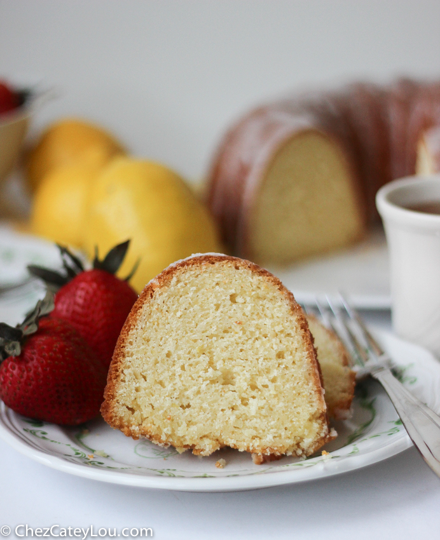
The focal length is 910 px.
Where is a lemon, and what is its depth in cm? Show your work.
Position in the image: (147, 217)
Endpoints: (92, 188), (220, 250)
Apparent size = sqrt((220 - 92)^2 + (250 - 188)^2) = 142 px
True size: about 7.8 cm
Distance = focal length * true size / apparent size = 910 * 7.8 / 142 = 50.0 cm
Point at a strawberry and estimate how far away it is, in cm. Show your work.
Position in the image: (93, 298)
Endpoints: (62, 247), (109, 364)
Apparent size = sqrt((109 - 62)^2 + (364 - 247)^2) = 126 px
True size: about 5.2 cm
Distance = focal length * true size / apparent size = 910 * 5.2 / 126 = 37.6 cm
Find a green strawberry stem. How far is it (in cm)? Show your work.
Position in the image: (78, 265)
Endpoints: (31, 274), (139, 259)
Apparent size = sqrt((139 - 31)^2 + (274 - 259)^2) = 109 px
True size: about 4.7 cm
Distance = focal length * true size / apparent size = 910 * 4.7 / 109 = 39.2 cm
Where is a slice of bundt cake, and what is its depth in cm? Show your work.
Position in the image: (217, 364)
Endpoints: (126, 324), (324, 408)
Apparent size = sqrt((324 - 126)^2 + (408 - 324)^2) = 215 px
True size: about 7.9 cm
Distance = focal length * true size / apparent size = 910 * 7.9 / 215 = 33.4 cm
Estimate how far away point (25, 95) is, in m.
0.652
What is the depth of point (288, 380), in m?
0.330
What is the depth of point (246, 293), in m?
0.333
